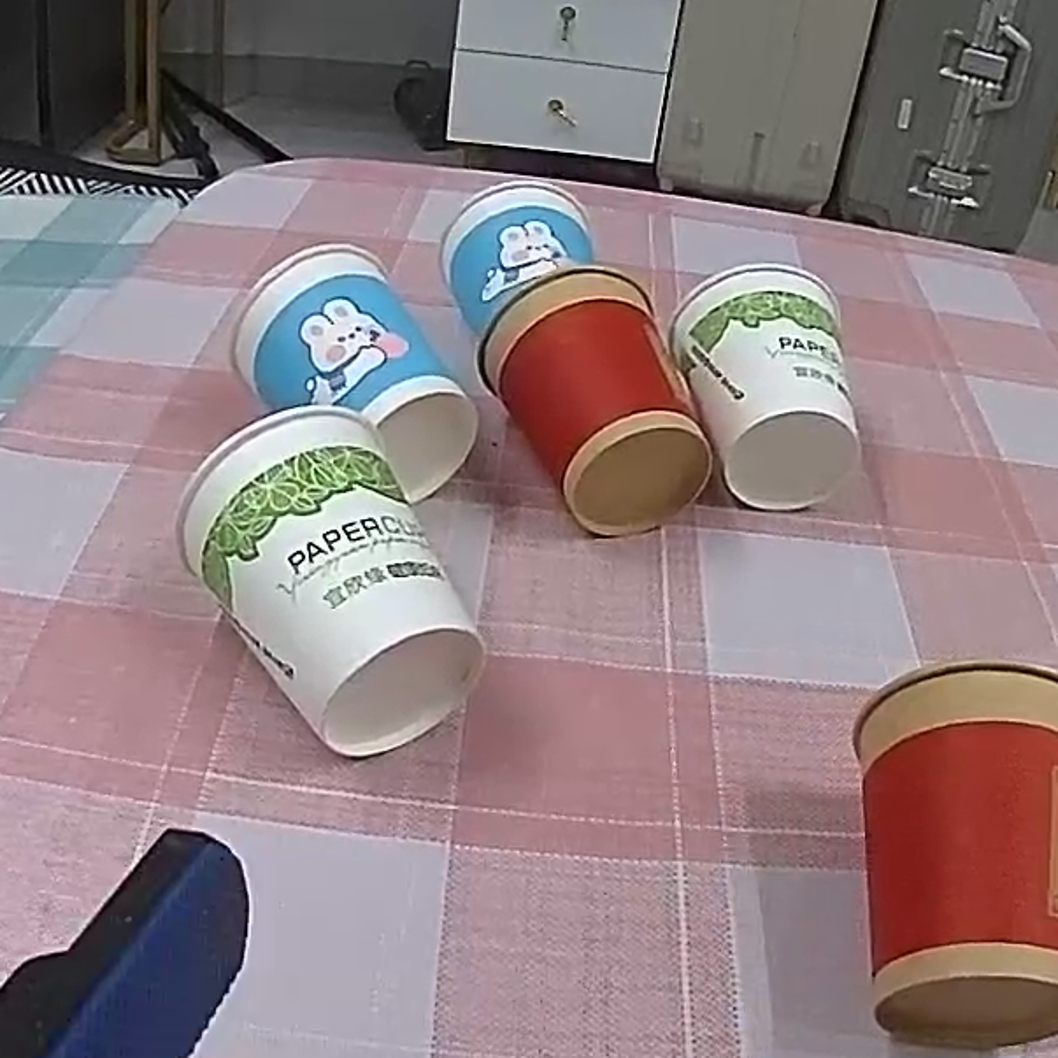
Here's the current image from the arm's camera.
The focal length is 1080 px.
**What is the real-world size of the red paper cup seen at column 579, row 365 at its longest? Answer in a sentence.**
The actual length of the red paper cup seen at column 579, row 365 is close to 10.4cm.

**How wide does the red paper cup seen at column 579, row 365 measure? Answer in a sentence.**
The width across the red paper cup seen at column 579, row 365 works out to 5.8cm.

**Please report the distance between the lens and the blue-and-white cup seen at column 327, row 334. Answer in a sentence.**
The blue-and-white cup seen at column 327, row 334 lies at roughly 36.8cm from the camera.

